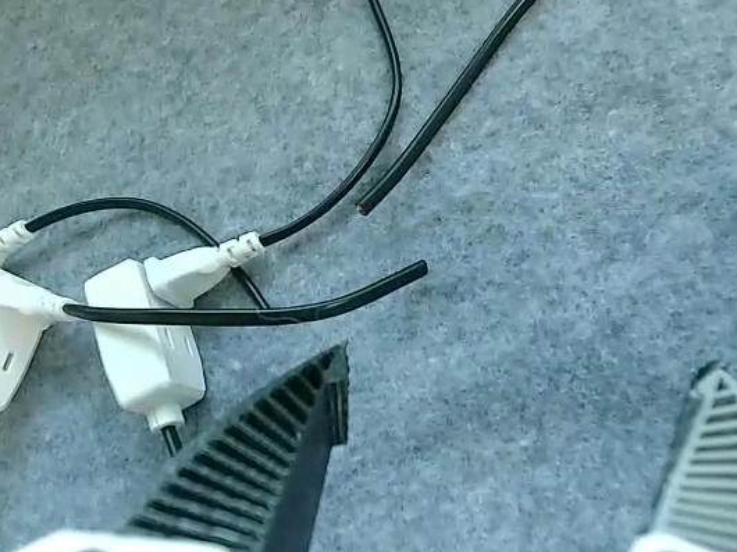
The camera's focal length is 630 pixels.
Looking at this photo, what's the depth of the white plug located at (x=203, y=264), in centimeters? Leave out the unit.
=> 21.1
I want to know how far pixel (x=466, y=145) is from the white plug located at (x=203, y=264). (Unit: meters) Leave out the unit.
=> 0.096
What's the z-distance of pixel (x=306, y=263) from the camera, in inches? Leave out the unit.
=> 8.5
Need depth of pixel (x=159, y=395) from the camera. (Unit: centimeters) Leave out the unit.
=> 19.7
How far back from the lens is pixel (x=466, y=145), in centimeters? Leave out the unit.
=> 20.6
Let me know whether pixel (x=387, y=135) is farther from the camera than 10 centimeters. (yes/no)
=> yes
